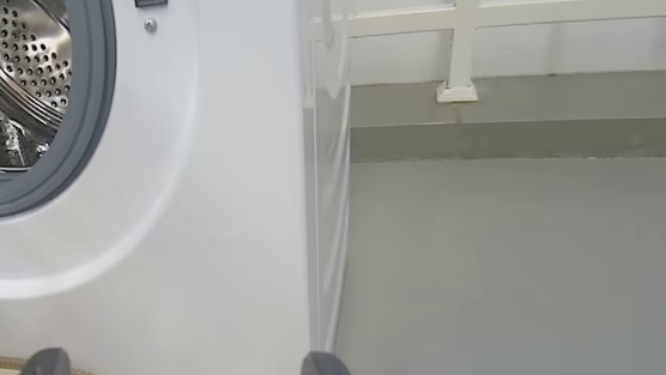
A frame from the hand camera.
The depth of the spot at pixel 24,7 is 26.3 inches.
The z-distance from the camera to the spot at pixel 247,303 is 18.4 inches.
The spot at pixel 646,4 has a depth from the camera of 47.3 inches.
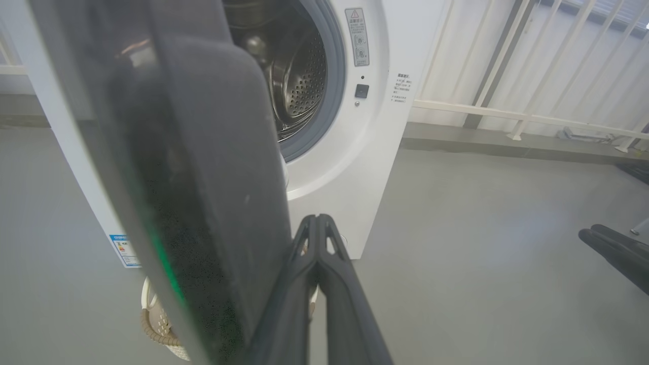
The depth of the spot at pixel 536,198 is 43.4 inches.
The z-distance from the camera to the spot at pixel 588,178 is 53.8 inches.
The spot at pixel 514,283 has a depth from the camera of 27.2 inches.
